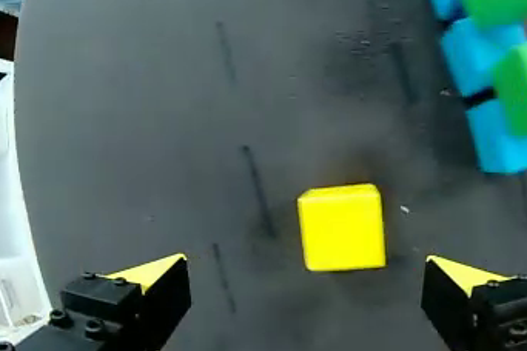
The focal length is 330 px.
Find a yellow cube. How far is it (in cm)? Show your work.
Pixel: (339, 225)
Opposite edges: (300, 232), (385, 224)
Size in pixels = √((385 − 300)² + (232 − 224)²) = 85 px
Physical size ≈ 3.3 cm
Distance = focal length × physical size ÷ size in pixels = 330 × 3.3 ÷ 85 = 12.8 cm
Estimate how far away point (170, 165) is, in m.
0.17
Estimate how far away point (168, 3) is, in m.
0.17
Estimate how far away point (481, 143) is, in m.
0.13
